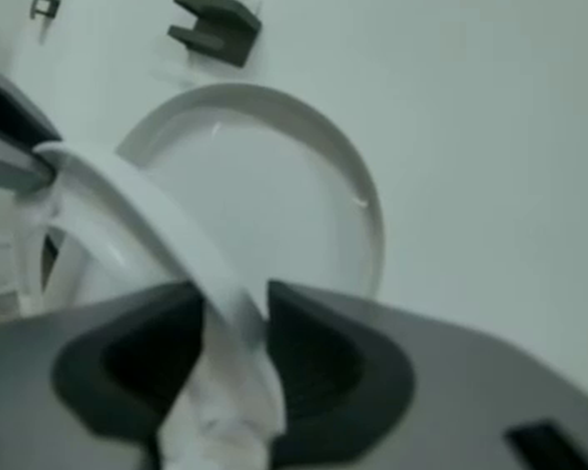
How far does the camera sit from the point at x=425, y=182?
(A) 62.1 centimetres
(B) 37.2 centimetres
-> B
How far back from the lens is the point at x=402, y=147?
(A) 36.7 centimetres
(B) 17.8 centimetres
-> A
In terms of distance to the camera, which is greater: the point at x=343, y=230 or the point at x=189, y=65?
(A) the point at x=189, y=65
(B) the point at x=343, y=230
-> A
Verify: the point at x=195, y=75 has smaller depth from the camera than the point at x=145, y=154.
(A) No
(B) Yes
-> A
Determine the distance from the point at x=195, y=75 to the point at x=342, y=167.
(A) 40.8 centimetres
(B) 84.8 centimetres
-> A
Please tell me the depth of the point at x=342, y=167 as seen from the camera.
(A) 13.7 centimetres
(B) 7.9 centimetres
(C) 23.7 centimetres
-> C
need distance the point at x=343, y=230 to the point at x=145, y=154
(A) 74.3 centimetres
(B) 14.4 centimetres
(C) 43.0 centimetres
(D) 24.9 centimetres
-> D
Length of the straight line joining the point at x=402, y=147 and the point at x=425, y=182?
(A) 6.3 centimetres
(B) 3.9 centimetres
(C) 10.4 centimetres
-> A
